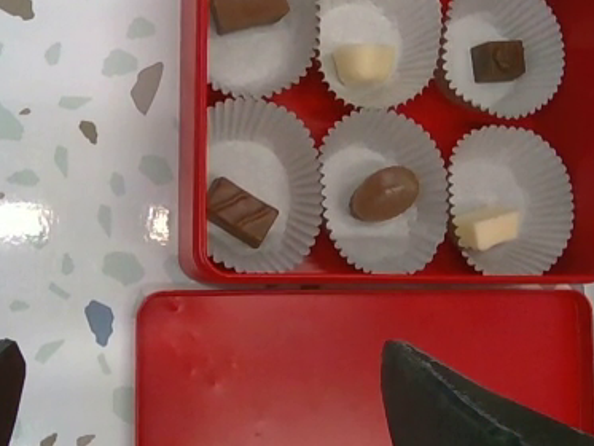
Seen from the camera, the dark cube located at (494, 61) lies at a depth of 13.5 in.
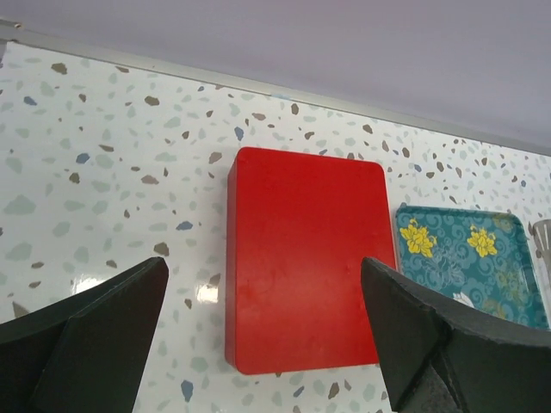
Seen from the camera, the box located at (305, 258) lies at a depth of 14.8 in.
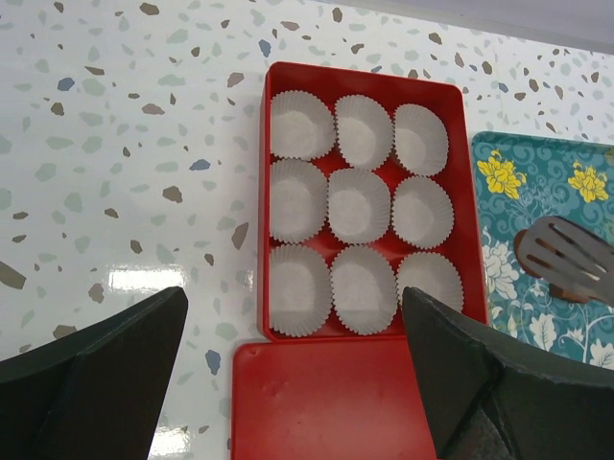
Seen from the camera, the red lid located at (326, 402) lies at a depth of 13.6 in.
